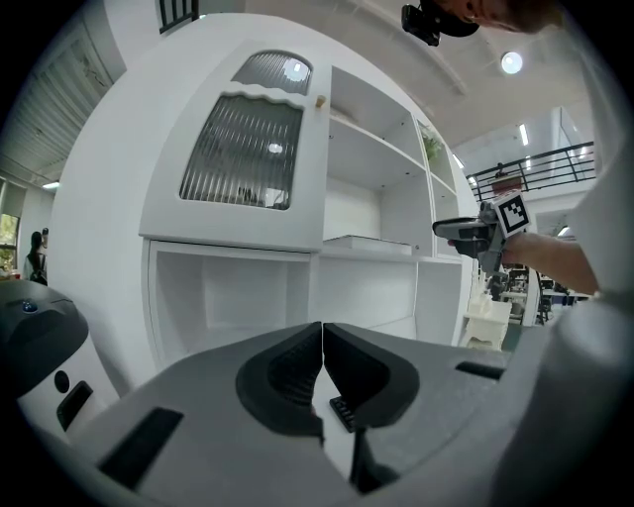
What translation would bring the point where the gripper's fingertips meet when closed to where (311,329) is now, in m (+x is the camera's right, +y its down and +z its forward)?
(-0.013, -0.001, -0.015)

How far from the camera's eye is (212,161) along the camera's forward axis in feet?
0.618

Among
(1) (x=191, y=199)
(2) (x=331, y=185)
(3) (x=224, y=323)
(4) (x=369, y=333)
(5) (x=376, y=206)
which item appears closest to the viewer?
(4) (x=369, y=333)

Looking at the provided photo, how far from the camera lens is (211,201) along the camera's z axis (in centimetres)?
18.9

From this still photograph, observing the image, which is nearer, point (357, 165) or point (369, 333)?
point (369, 333)

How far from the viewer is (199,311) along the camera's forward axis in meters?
0.328

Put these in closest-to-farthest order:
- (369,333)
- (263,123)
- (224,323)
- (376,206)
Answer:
(369,333) → (263,123) → (224,323) → (376,206)

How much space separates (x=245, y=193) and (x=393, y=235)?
539 millimetres

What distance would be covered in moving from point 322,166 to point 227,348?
11.40 inches

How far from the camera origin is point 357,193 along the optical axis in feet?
1.916

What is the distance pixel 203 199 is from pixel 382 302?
70.1 cm

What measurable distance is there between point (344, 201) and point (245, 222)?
43.9 centimetres

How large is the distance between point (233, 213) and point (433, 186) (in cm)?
69.6

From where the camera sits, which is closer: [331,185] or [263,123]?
[263,123]

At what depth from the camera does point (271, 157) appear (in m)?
0.224

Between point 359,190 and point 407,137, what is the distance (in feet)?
1.041

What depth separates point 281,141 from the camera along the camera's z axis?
23.0 cm

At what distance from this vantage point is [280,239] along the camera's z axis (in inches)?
8.81

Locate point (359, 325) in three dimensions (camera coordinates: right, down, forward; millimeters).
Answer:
(165, 302, 568)

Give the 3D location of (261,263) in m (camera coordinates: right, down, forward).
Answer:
(-0.176, 0.036, 0.436)

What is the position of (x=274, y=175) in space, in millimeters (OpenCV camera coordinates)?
(-73, -126, 225)

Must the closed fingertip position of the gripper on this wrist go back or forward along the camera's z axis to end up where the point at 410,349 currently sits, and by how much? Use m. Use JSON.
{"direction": "back", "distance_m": 0.048}

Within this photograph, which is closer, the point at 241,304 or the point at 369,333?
the point at 369,333

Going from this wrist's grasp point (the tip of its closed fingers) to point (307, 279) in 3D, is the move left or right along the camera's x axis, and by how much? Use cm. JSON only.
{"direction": "left", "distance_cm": 2.9}

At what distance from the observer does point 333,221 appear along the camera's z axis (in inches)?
21.26

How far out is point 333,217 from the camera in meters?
0.541

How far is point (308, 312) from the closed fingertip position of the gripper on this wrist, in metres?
0.162
